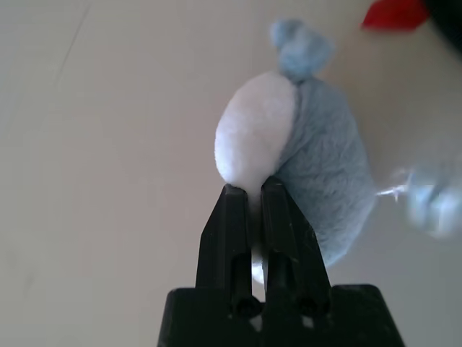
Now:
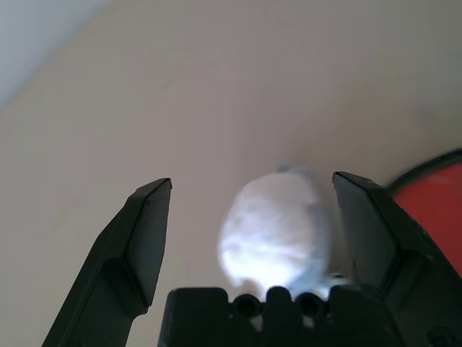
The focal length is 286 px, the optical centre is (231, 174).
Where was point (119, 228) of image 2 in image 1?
on the gripper
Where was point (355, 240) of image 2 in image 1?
on the gripper
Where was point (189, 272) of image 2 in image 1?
[232, 19]
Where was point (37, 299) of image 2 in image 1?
[87, 84]
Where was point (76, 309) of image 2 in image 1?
on the gripper
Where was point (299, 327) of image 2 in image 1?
on the gripper
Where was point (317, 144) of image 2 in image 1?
out of view
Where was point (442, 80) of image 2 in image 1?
out of view
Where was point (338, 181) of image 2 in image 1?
on the gripper
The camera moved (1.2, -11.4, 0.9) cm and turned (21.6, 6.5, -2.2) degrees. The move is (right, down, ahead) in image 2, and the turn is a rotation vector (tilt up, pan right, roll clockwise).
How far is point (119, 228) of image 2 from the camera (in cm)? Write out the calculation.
In image 1: it moves with the camera, so can't triangulate
Depth by eye ≈ 8.4 cm
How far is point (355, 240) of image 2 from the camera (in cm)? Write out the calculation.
In image 1: it moves with the camera, so can't triangulate
Depth by eye ≈ 10.0 cm
